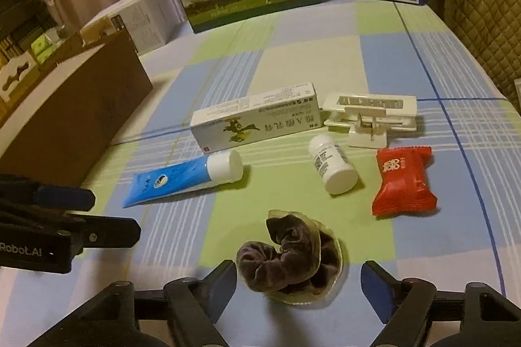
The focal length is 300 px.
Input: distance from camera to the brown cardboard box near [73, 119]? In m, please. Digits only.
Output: 0.283
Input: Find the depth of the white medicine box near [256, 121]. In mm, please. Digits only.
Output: 267
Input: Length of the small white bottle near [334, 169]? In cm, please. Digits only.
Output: 5.0
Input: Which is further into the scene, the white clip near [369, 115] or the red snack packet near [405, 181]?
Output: white clip
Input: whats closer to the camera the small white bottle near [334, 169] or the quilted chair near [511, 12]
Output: small white bottle
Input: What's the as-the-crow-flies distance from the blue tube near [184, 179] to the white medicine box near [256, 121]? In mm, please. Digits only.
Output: 83
